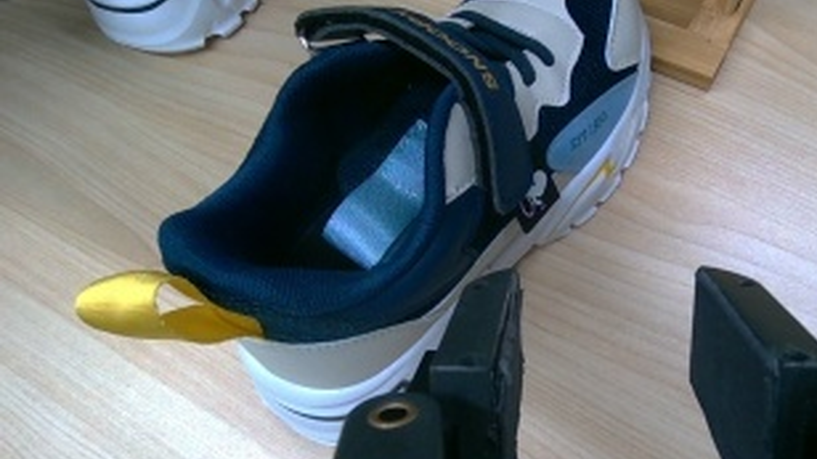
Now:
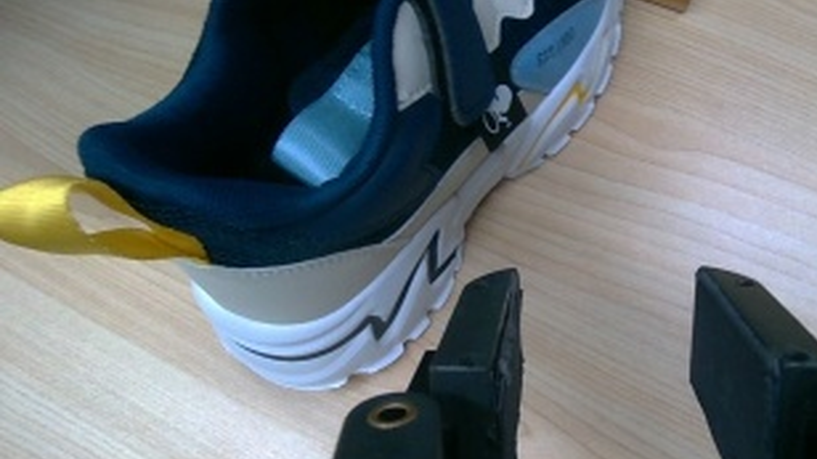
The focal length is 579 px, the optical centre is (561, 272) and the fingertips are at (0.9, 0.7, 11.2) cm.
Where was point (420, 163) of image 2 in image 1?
[461, 247]
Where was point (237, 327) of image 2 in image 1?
[281, 390]
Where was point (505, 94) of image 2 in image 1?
[541, 178]
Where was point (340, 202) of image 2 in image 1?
[388, 287]
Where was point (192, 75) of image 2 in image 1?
[254, 158]
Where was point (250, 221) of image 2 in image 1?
[308, 310]
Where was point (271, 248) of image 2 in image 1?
[323, 328]
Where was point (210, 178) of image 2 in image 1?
[274, 269]
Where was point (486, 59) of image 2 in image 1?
[526, 149]
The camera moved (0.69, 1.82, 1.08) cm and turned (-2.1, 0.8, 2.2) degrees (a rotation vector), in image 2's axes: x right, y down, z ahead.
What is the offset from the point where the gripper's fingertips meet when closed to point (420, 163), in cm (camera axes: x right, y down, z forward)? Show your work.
In image 1: (461, 247)
Lens distortion: small
Without the rotation = (461, 247) rotated by (2.1, -0.8, -2.2) degrees = (451, 230)
Shift in y = 230 − 163 = 67 px
Pixels from centre = 230 − 272 = -42 px
Depth = (focal length × move down − pixels from centre × move ahead) / shift = (579 × 1.82 − (-42) × 1.08) / 67 = (1053.78 − (-45.36)) / 67 = 1099.14 / 67 = 16.4 cm
Right of the camera = (x − centre x) × depth / focal length = (420 − 561) × 16.4 / 579 = -4.0 cm
Down from the camera = (y − centre y) × depth / focal length = (163 − 272) × 16.4 / 579 = -3.1 cm
From the fingertips = (right, down, depth) − fingertips = (-4.0, -3.1, 16.4) − (0.9, 0.7, 11.2) = (-4.9, -3.8, 5.2) cm
Between the fingers? no
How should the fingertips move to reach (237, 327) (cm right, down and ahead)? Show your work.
In image 1: (281, 390)
Lens distortion: small
Without the rotation = (281, 390) rotated by (2.1, -0.8, -2.2) degrees = (277, 380)
Shift in y = 380 − 327 = 53 px
Pixels from centre = 380 − 272 = 108 px
Depth = (focal length × move down − pixels from centre × move ahead) / shift = (579 × 1.82 − 108 × 1.08) / 53 = (1053.78 − 116.64) / 53 = 937.14 / 53 = 17.7 cm
Right of the camera = (x − centre x) × depth / focal length = (237 − 561) × 17.7 / 579 = -9.9 cm
Down from the camera = (y − centre y) × depth / focal length = (327 − 272) × 17.7 / 579 = 1.7 cm
From the fingertips = (right, down, depth) − fingertips = (-9.9, 1.7, 17.7) − (0.9, 0.7, 11.2) = (-10.8, 1.0, 6.5) cm
Between the fingers? no
